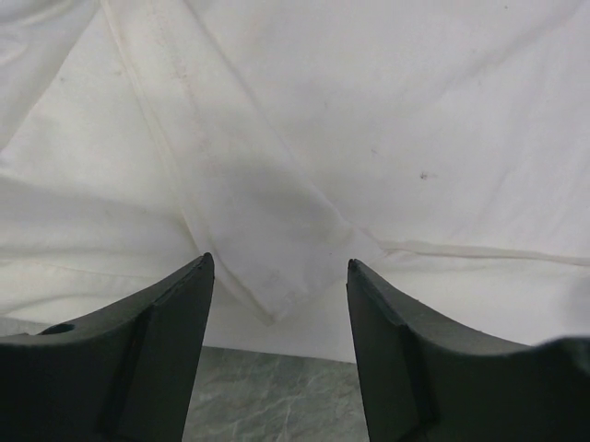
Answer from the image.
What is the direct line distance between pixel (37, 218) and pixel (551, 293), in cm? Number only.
36.0

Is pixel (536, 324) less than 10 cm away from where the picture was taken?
No

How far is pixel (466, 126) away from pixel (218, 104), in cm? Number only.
16.5

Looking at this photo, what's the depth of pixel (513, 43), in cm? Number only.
24.4

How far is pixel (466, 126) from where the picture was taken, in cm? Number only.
24.1

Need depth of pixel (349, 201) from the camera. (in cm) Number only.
21.7

